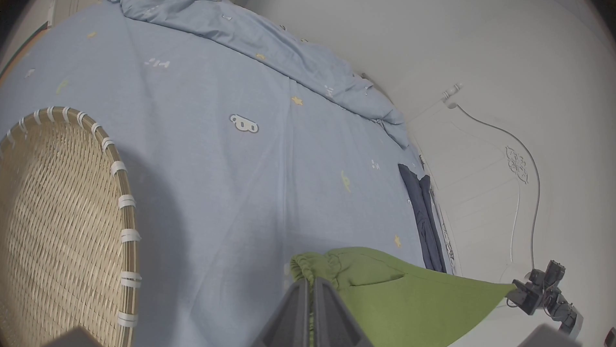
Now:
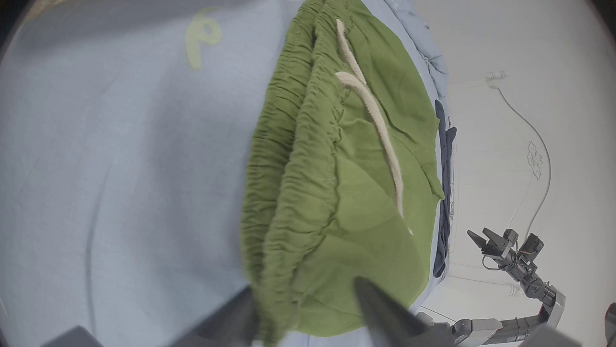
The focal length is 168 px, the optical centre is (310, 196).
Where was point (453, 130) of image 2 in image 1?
[426, 178]
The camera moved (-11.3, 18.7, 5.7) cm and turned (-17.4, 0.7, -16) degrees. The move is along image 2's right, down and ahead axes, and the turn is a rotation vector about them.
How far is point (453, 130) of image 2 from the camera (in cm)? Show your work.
In image 1: (426, 178)
Lens distortion: too large to triangulate
Depth ≈ 64.0 cm
